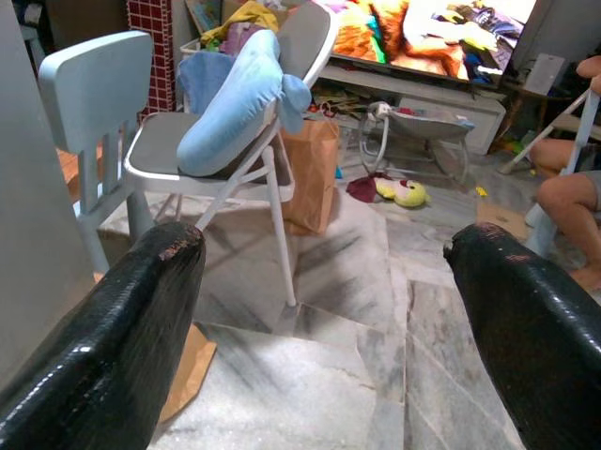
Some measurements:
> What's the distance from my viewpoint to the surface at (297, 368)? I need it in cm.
around 95.1 cm
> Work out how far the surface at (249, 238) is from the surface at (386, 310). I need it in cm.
around 51.7 cm
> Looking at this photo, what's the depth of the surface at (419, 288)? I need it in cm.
around 125.1 cm
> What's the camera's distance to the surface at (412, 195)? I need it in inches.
around 63.4 in
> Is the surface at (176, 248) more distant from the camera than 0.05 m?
yes
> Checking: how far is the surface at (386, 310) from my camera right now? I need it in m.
around 1.150 m
